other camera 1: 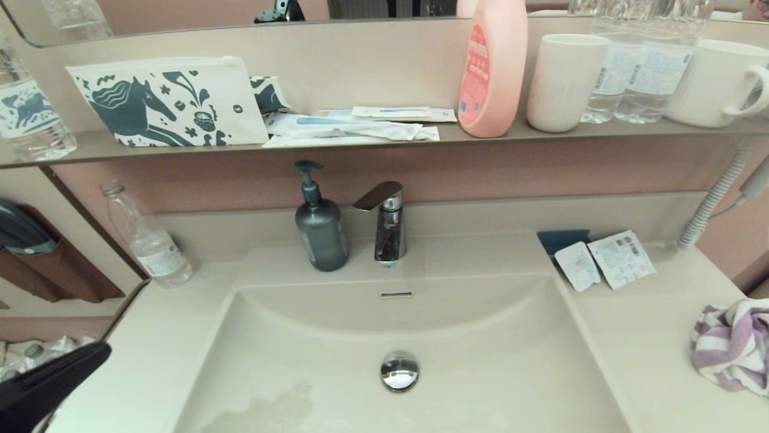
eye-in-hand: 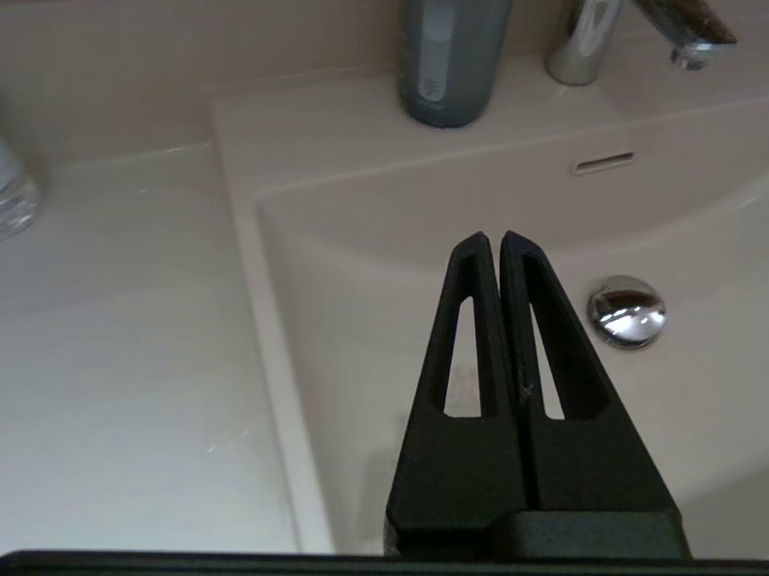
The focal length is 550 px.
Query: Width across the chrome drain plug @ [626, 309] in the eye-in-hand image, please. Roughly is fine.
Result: 7 centimeters.
